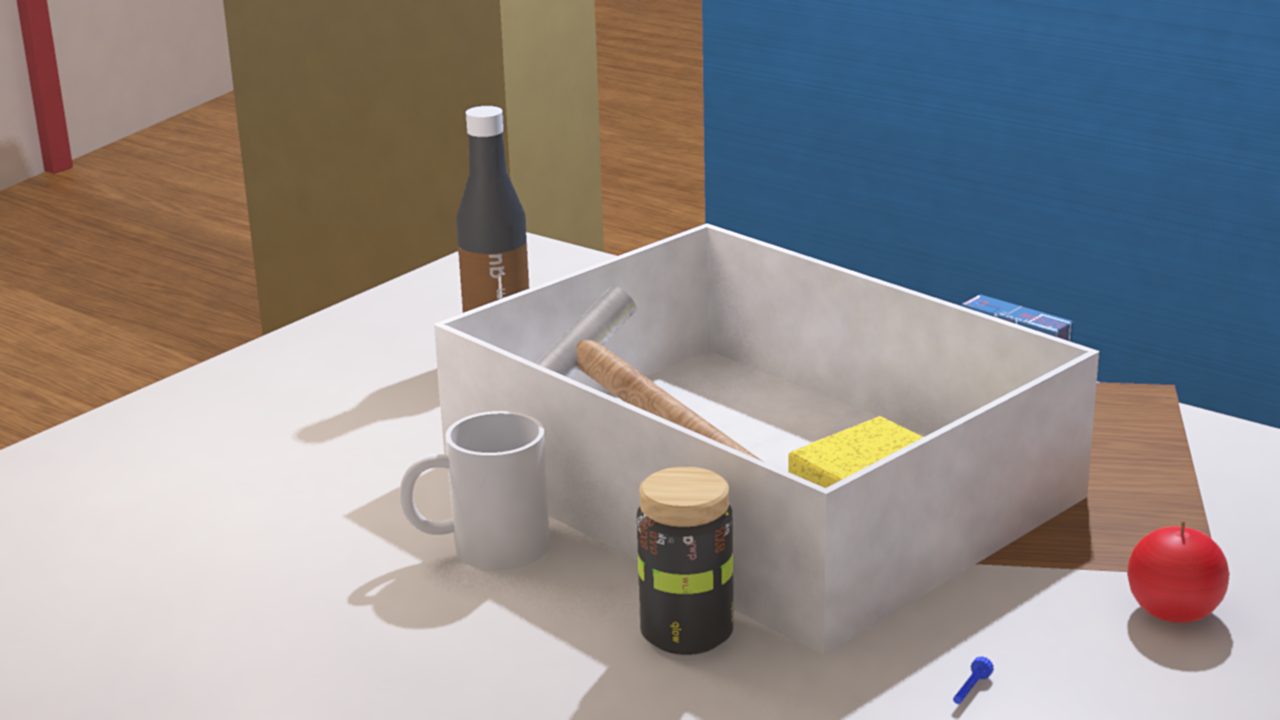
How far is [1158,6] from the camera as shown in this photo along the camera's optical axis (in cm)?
185.7

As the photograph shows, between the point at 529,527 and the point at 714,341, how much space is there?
38.4 cm

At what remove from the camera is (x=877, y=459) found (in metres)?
1.427

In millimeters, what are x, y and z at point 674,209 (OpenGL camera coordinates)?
(77, 335, -4252)

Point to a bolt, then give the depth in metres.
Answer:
[978,672], 1.215 metres

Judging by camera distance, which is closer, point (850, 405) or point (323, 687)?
point (323, 687)

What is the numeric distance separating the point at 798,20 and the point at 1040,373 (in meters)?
0.806

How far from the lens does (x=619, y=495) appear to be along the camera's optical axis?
136.5 centimetres

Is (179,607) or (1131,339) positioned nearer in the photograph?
(179,607)

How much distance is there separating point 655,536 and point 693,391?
410 millimetres

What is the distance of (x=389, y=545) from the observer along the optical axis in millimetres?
1403

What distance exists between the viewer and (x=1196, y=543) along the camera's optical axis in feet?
4.123

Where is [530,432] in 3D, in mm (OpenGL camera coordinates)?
(-79, -53, -1384)

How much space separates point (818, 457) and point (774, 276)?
0.229m

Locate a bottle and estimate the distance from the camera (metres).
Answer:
(490,219), 1.612 metres

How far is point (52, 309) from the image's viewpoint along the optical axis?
381.6 centimetres

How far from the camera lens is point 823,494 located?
3.961 ft

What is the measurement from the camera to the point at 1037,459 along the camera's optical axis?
137.4 cm

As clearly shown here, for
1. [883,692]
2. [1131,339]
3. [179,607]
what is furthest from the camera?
[1131,339]
